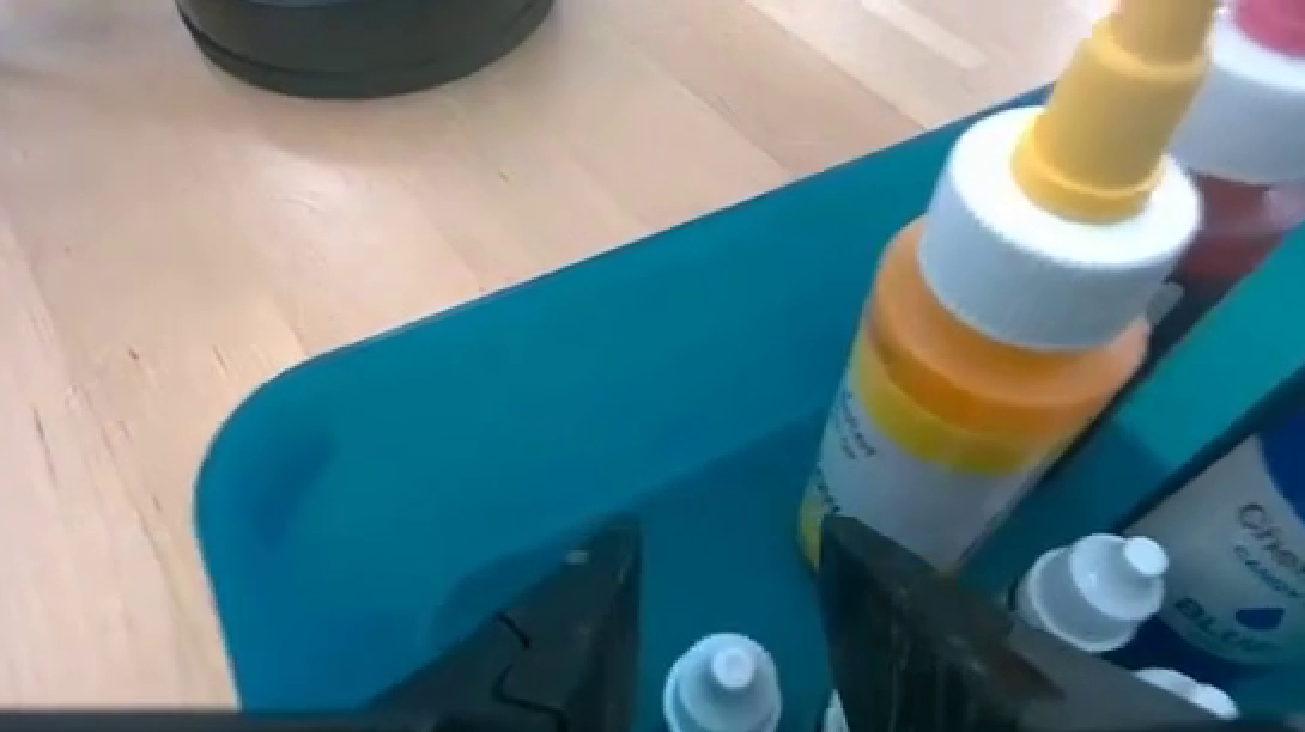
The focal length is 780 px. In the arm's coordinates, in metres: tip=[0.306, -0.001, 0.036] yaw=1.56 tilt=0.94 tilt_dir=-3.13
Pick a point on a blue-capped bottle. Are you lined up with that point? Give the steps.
Blue-capped bottle: pixel (1289, 522)
Spot straight below the gripper: (733, 629)
Gap right in the image ~ 0.084 m
Gap up in the image ~ 0.008 m
Image right, in the arm's axes = (cos(yaw), sin(yaw)) = (cos(1.56), sin(1.56)) = (0.011, 1.000)
Image up, in the arm's axes = (-sin(yaw), cos(yaw)) = (-1.000, 0.011)
Move = gap right * image right + gap up * image up = 0.084 * (0.011, 1.000) + 0.008 * (-1.000, 0.011) = (-0.007, 0.084) m
New position = tip + move = (0.306, -0.001) + (-0.007, 0.084) = (0.299, 0.083) m
Distance to move = sqrt((-0.007)**2 + 0.084**2) = 0.084 m
Lined up (within 0.02 m)? 0.084 >= 0.02, so no
